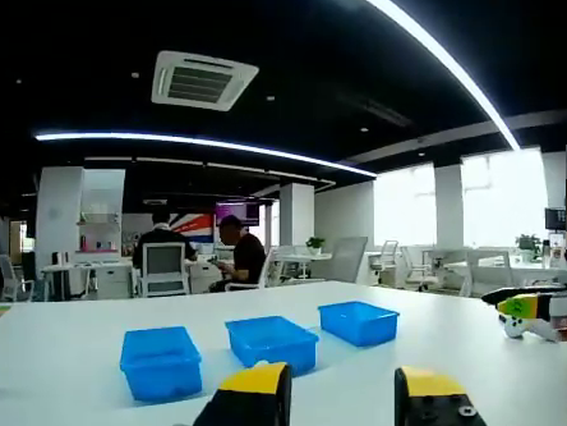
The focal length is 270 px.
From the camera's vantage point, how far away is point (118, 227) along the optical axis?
331.1 cm

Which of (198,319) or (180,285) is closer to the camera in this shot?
(198,319)

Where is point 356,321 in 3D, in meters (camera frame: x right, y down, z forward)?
(0.141, 0.215, 0.489)

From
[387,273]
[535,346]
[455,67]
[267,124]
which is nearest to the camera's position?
[535,346]

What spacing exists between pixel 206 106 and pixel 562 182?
4.883 m

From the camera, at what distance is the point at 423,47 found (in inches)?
70.32

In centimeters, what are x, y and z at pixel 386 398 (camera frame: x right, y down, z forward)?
(12.7, 24.6, 27.7)

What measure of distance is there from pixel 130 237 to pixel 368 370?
18.069 ft

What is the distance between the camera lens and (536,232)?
8.586 ft

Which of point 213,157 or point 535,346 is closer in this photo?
point 535,346

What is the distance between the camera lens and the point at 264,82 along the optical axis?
263.6 centimetres

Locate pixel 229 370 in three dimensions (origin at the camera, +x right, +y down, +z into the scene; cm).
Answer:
(-10.3, 26.0, 39.8)

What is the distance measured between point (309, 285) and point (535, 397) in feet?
3.687

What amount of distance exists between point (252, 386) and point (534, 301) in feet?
0.971

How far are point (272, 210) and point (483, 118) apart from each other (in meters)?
3.987

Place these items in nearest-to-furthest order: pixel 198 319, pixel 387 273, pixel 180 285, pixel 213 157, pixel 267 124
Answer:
1. pixel 198 319
2. pixel 180 285
3. pixel 267 124
4. pixel 387 273
5. pixel 213 157

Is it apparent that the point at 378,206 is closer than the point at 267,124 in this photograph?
No

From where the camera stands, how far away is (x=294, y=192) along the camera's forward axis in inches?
205.87

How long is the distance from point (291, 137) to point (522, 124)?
340.9 centimetres

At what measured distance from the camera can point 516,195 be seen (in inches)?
116.28

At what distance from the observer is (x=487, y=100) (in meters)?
2.148

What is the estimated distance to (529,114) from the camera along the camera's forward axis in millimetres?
2341

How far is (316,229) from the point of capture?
5.454 m
